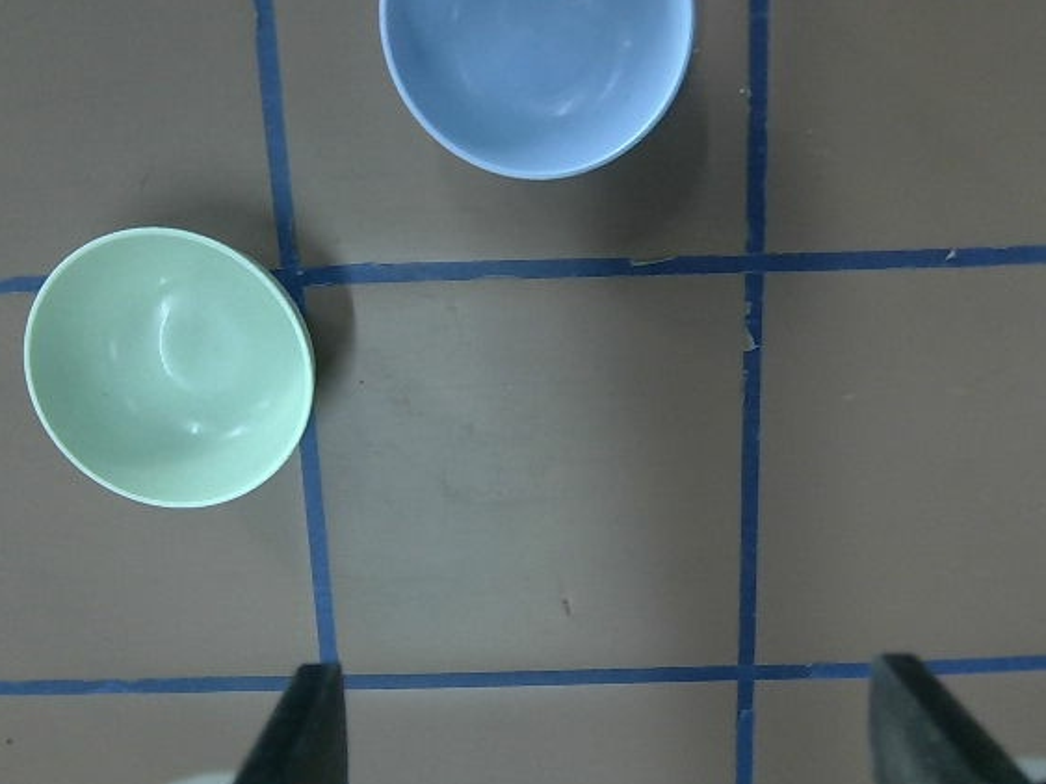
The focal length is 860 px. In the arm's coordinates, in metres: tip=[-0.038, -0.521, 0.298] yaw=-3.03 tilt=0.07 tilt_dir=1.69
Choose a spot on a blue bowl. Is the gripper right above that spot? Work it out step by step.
Blue bowl: pixel (536, 36)
Going straight down, the gripper lands at: (561, 373)
Gap right in the picture ≈ -0.010 m
Gap up in the picture ≈ 0.168 m
Picture right, in the arm's axes = (cos(yaw), sin(yaw)) = (cos(-3.03), sin(-3.03)) = (-0.994, -0.111)
Picture up, in the arm's axes = (-sin(yaw), cos(yaw)) = (0.111, -0.994)
Move = gap right × picture right + gap up × picture up = -0.010 × (-0.994, -0.111) + 0.168 × (0.111, -0.994) = (0.029, -0.166) m
Target = tip + move = (-0.038, -0.521) + (0.029, -0.166) = (-0.009, -0.687) m
Distance to move = √(0.029² + (-0.166)²) = 0.169 m
Lined up (within 0.02 m)? 0.169 ≥ 0.02, so no
